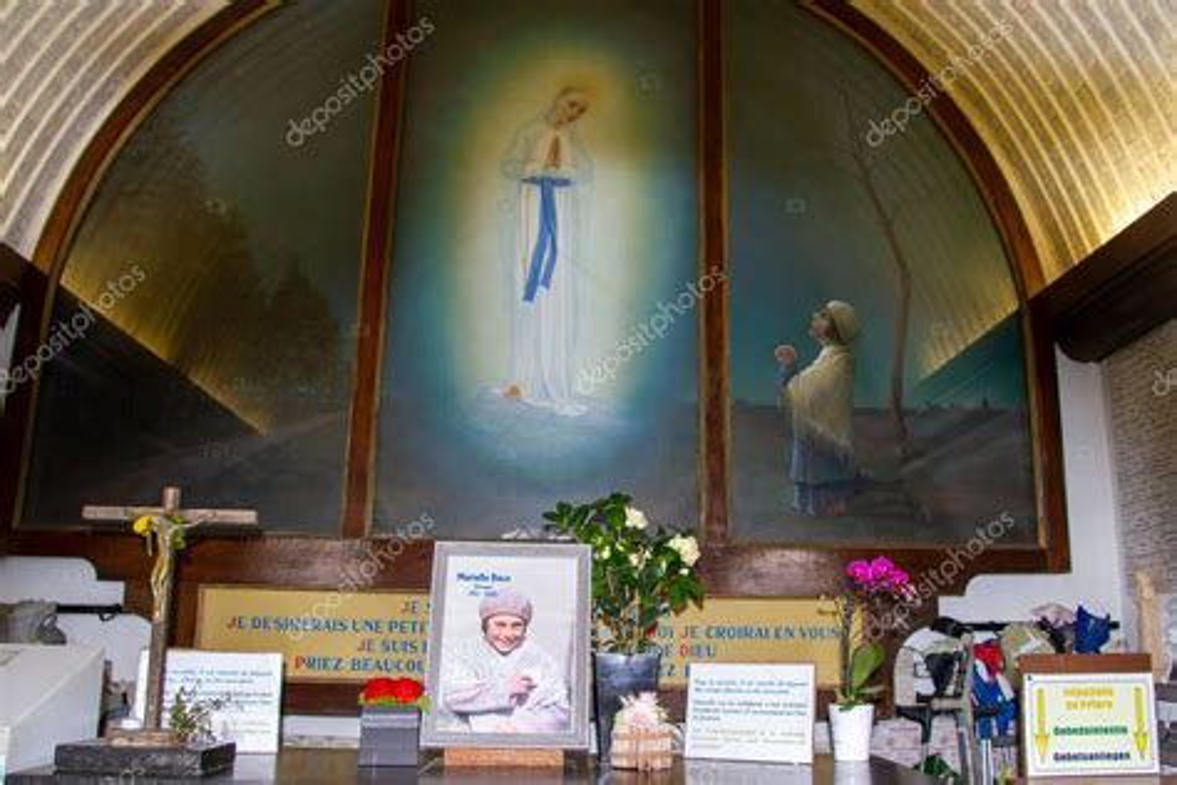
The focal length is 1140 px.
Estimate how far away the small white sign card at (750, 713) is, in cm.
324.4
